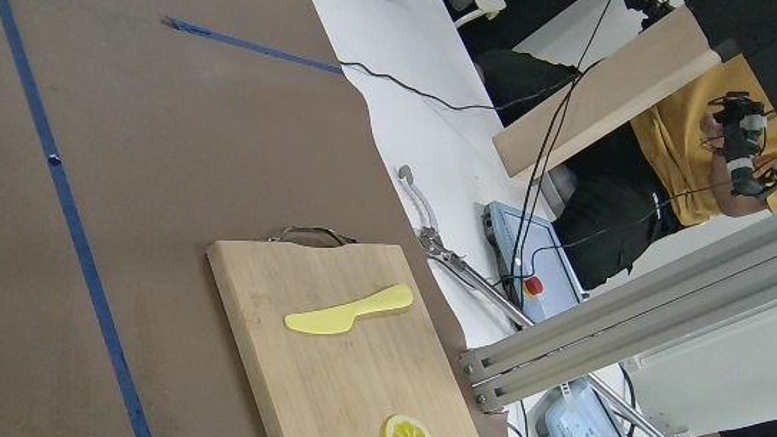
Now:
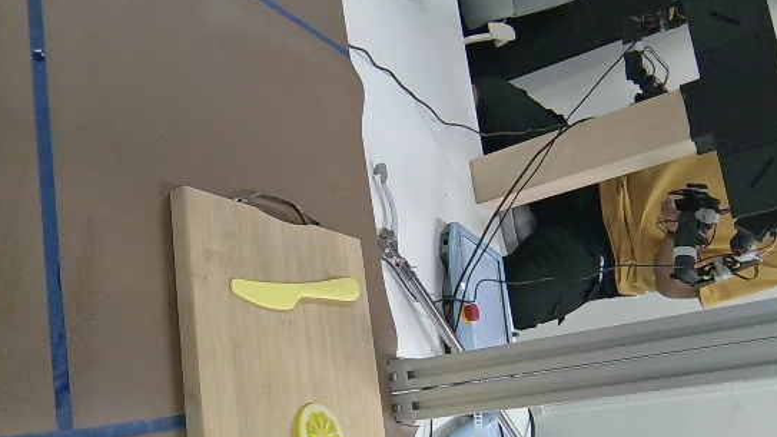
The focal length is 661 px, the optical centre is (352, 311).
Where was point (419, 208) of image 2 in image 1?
[454, 198]
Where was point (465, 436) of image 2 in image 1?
[561, 409]
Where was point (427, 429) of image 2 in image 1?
[519, 412]
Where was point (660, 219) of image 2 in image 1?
[703, 139]
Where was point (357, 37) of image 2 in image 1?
[346, 54]
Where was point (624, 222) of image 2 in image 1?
[667, 153]
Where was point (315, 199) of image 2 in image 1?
[346, 219]
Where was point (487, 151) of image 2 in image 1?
[506, 123]
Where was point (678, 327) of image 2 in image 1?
[746, 242]
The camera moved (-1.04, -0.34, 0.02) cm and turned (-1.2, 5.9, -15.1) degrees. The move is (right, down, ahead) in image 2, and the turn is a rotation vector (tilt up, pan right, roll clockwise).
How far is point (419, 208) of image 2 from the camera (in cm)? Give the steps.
Match in image 1: (454, 198)
Lens distortion: small
With the camera's turn undone = (454, 198) rotated by (1.2, -5.9, 15.1) degrees = (414, 207)
Parallax in x = 414 - 419 = -5 px, too small to triangulate
Estimated depth ≈ 109.7 cm
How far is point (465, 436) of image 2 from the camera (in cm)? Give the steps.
Match in image 1: (561, 409)
Lens distortion: small
With the camera's turn undone = (561, 409) rotated by (1.2, -5.9, 15.1) degrees = (459, 434)
Parallax in x = 459 - 465 = -6 px, too small to triangulate
Estimated depth ≈ 100.6 cm
